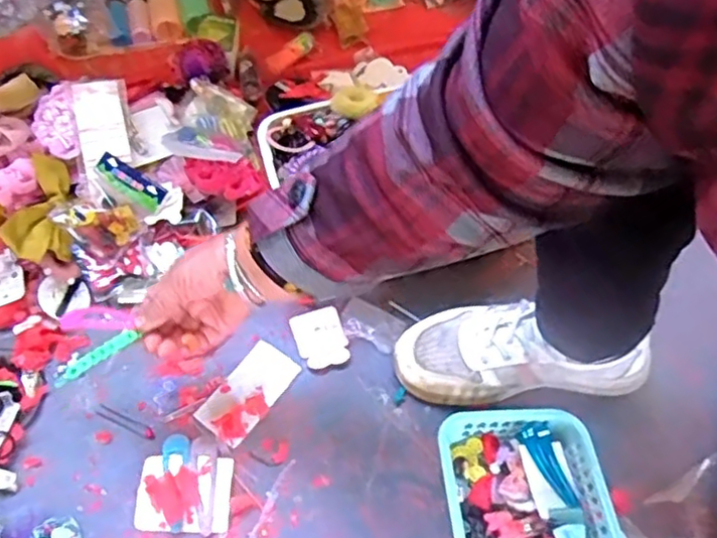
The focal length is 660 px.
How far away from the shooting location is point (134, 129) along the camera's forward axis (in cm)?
73.4

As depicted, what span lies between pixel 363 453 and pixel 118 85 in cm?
48.0

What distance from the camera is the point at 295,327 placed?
0.671 m

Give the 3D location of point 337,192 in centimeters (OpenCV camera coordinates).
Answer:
(-1.4, -4.9, 42.0)

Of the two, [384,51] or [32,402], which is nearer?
[32,402]

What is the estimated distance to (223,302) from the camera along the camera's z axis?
54.2 centimetres

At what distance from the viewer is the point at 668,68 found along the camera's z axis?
0.189 metres

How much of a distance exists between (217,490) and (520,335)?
0.300 m

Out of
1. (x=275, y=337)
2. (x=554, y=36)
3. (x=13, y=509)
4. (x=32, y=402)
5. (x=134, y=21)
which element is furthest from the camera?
(x=134, y=21)

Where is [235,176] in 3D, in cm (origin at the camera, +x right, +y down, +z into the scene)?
(-13.3, -9.9, 69.7)

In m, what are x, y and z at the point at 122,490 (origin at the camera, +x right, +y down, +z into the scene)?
(-0.207, 0.194, 0.561)

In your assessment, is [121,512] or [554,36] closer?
[554,36]

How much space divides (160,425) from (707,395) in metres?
0.526

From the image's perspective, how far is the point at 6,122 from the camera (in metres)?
0.723

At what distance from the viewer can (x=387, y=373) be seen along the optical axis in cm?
65.2

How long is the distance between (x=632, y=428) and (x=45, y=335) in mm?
570

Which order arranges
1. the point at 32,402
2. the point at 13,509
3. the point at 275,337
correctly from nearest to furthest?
the point at 13,509
the point at 32,402
the point at 275,337

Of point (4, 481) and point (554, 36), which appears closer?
point (554, 36)

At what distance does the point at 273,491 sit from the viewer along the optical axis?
576mm

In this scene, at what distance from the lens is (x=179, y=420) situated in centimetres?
60.1

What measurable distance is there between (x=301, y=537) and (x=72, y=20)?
0.721 metres

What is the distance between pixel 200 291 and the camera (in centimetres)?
51.7

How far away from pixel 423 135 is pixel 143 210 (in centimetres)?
42.6
